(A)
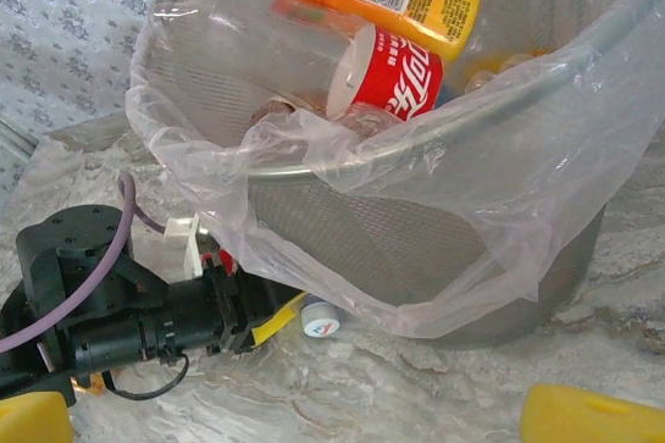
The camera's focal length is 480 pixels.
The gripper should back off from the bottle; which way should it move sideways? Right
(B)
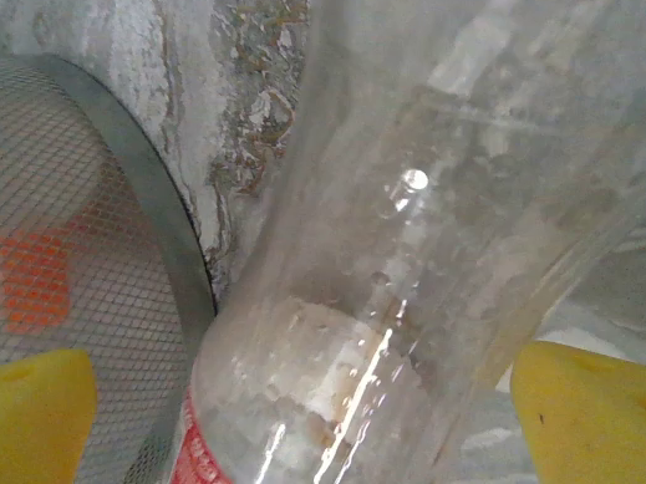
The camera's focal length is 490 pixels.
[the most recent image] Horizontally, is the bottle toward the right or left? Right
